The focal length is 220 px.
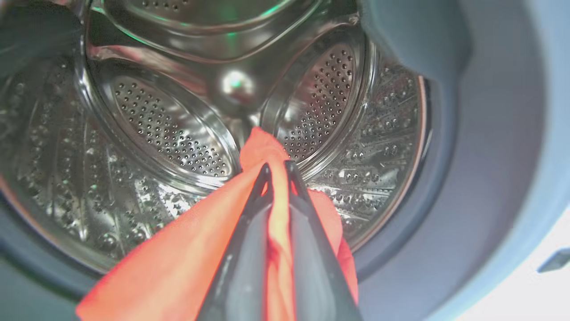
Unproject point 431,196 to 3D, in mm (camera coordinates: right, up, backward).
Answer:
(113, -32, -165)

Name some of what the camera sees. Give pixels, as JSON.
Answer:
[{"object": "perforated steel drum", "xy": [169, 129]}, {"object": "red garment", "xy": [186, 263]}]

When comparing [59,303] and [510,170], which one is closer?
[510,170]

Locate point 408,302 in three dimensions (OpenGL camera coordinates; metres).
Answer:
(0.098, -0.116, -0.167)

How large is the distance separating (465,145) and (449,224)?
60 millimetres

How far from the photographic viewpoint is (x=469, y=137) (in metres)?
0.12

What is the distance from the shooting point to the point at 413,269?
17.3 centimetres

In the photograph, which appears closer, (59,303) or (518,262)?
(518,262)

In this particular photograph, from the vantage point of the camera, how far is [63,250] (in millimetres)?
186

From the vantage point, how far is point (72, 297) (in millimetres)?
167

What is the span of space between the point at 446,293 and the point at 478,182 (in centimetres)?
8.2

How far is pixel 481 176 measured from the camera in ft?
0.40

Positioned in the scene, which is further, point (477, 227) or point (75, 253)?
point (75, 253)

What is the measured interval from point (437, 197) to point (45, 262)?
0.31m

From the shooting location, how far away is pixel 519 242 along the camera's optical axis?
4.37 inches

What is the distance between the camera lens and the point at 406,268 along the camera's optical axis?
0.586 ft

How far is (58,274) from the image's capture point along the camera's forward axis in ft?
0.55
